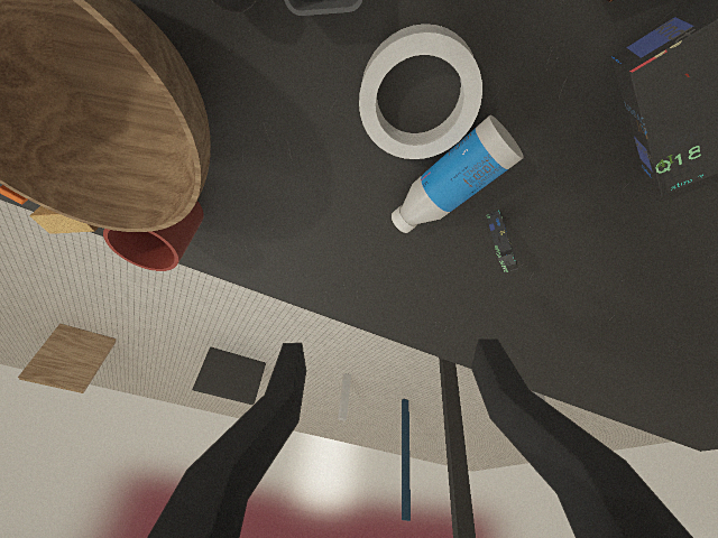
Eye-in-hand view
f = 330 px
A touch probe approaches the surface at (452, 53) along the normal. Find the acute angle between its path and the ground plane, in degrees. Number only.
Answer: 90
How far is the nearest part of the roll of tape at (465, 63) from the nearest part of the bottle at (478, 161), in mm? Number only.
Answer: 4
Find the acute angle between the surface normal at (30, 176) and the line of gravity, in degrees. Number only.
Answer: 80
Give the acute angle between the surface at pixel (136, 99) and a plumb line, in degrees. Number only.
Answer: 90
